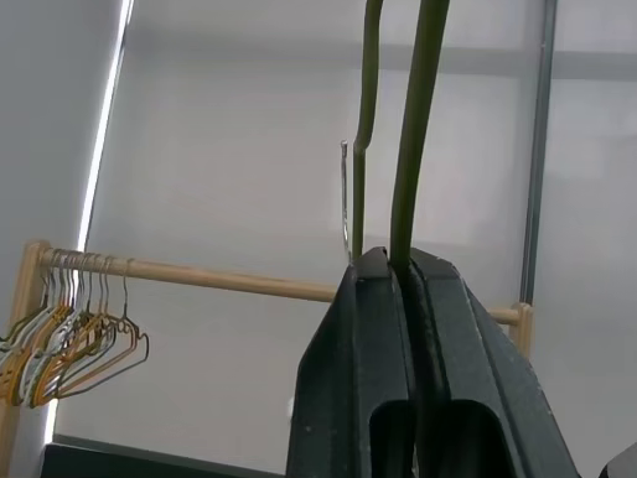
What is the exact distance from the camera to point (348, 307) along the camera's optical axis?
73mm

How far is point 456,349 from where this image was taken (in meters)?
0.07

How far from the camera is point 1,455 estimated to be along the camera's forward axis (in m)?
0.74

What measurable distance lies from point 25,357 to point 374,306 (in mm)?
730

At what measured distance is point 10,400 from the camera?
627 millimetres

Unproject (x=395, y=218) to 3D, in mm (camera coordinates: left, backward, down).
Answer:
(-14, -85, -4)

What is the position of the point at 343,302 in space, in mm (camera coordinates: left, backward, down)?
(-4, -75, 10)

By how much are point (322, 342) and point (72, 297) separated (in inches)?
31.70

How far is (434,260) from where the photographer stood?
81mm

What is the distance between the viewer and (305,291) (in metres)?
0.81

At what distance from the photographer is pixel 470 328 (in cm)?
6.9

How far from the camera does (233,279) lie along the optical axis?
2.646 ft

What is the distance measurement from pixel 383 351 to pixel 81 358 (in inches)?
30.71

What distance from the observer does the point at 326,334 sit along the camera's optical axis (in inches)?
2.83

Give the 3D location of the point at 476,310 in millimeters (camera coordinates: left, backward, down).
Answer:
(-24, -73, 11)
